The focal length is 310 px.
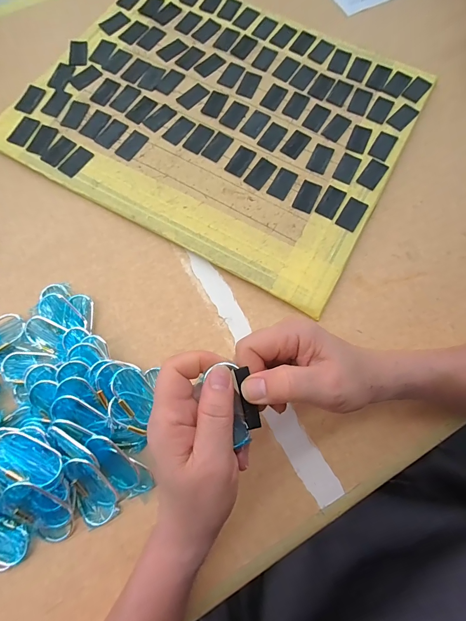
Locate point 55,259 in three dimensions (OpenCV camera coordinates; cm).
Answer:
(-20.3, -5.8, 35.9)

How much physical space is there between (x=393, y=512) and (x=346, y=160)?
0.419 m

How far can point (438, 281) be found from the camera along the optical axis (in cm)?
35.4

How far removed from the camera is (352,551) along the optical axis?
1.139 ft

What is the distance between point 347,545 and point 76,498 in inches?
11.67

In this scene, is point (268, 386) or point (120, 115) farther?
point (120, 115)

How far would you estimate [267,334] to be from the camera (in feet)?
0.744

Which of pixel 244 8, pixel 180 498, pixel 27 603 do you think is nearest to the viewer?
pixel 180 498

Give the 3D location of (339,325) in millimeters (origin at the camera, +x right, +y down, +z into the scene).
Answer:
(115, 16, 338)

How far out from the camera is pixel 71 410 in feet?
0.911

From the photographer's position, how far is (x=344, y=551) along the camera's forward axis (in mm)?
351

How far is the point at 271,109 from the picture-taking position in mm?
411

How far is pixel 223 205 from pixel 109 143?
0.168 m

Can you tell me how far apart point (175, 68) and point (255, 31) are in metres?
0.131

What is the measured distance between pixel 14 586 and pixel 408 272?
0.485 m

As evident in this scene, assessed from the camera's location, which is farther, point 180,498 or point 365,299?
point 365,299

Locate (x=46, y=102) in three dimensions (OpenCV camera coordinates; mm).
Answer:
(-242, -270, 408)

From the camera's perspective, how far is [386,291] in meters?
0.350

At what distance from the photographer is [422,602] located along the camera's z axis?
22.9 centimetres

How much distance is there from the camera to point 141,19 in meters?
0.449

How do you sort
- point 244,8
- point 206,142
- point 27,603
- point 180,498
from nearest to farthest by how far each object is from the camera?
point 180,498
point 27,603
point 206,142
point 244,8

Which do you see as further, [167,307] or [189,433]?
[167,307]

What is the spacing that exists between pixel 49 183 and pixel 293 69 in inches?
14.13
